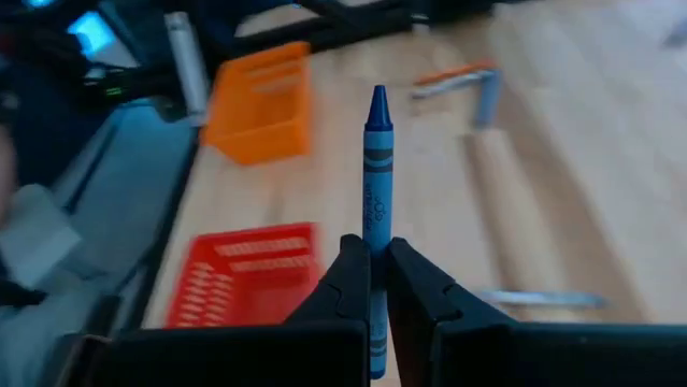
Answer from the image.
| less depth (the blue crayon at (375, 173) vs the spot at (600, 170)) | The blue crayon at (375, 173). |
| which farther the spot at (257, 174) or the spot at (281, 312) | The spot at (257, 174). |
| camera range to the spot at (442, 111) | 38.3 centimeters. |
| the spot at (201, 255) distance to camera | 29.7 centimeters. |
